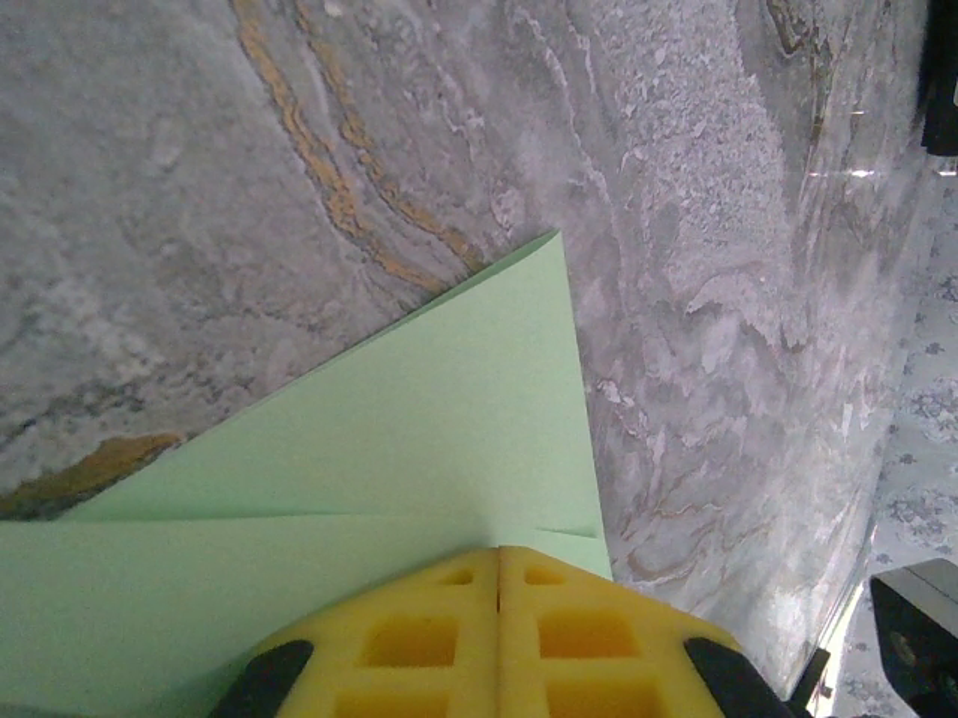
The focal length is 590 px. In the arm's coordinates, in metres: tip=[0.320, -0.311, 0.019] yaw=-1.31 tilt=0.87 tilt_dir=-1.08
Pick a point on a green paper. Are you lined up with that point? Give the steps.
Green paper: at (124, 614)
Going straight down, the gripper lands at: (477, 571)
Offset right in the picture ≈ -0.049 m
Offset up in the picture ≈ 0.021 m (measured in the arm's xy plane; from this camera angle, the point appears below the landing spot)
Picture right, in the arm's axes = (cos(yaw), sin(yaw)) = (cos(-1.31), sin(-1.31)) = (0.258, -0.966)
Picture up, in the arm's axes = (-sin(yaw), cos(yaw)) = (0.966, 0.258)
Move = offset right * picture right + offset up * picture up = -0.049 * (0.258, -0.966) + 0.021 * (0.966, 0.258) = (0.008, 0.053) m
Target = tip + move = (0.320, -0.311) + (0.008, 0.053) = (0.328, -0.258) m
Length of the move = sqrt(0.008^2 + 0.053^2) = 0.054 m
Lined up (within 0.02 m)? 0.054 >= 0.02, so no
